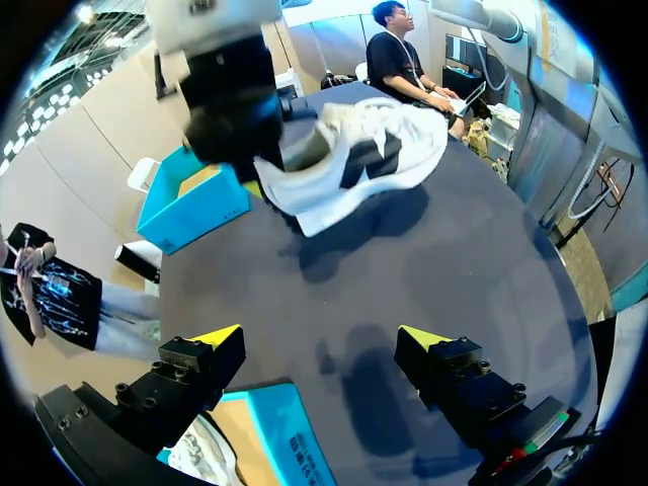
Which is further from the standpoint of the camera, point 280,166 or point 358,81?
point 358,81

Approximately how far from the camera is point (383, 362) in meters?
0.291

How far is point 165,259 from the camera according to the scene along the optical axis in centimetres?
51.8

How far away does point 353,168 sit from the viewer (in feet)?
0.753

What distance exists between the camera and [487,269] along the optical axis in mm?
315

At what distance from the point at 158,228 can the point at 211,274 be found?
0.197m

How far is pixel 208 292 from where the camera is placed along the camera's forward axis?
1.405 ft

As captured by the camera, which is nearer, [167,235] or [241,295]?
[241,295]

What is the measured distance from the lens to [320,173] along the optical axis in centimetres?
22.2

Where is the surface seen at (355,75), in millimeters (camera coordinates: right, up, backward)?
(313, 1595, -1487)

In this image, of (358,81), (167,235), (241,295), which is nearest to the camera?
(241,295)

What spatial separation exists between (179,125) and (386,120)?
112.55 inches

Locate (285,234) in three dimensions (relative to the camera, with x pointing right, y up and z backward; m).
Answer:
(-0.079, 0.029, -0.455)

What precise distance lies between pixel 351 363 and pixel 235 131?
0.335 m

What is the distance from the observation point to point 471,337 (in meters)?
0.269

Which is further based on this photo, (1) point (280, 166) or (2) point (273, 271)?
(2) point (273, 271)

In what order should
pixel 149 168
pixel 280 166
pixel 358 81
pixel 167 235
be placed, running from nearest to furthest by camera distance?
1. pixel 280 166
2. pixel 167 235
3. pixel 358 81
4. pixel 149 168

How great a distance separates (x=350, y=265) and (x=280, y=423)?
31.1 centimetres

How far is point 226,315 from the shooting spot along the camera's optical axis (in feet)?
1.282

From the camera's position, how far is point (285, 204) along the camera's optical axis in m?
0.245

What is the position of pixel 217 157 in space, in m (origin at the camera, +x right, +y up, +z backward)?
(-0.066, 0.057, -0.114)

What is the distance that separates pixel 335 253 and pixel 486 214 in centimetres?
35.0

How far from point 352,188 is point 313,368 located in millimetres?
279
